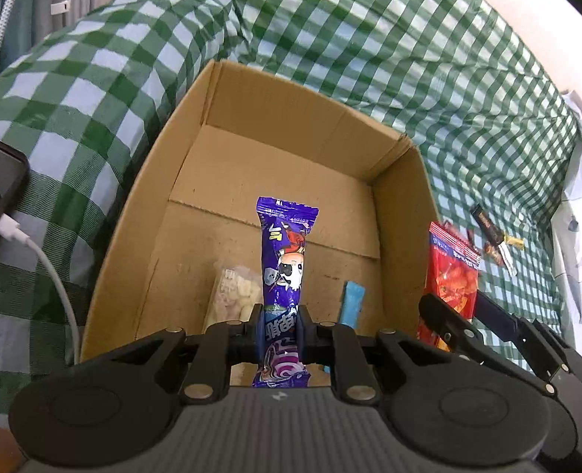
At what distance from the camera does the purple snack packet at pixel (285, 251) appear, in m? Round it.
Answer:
Estimated at 0.15 metres.
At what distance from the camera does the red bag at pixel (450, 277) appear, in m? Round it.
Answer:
Estimated at 0.18 metres.
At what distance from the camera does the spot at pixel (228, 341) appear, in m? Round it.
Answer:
Estimated at 0.09 metres.
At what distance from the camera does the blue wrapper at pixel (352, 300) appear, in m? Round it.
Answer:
Estimated at 0.29 metres.
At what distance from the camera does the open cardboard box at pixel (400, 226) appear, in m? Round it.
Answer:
Estimated at 0.32 metres.
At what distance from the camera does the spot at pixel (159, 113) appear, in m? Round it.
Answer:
Estimated at 0.23 metres.
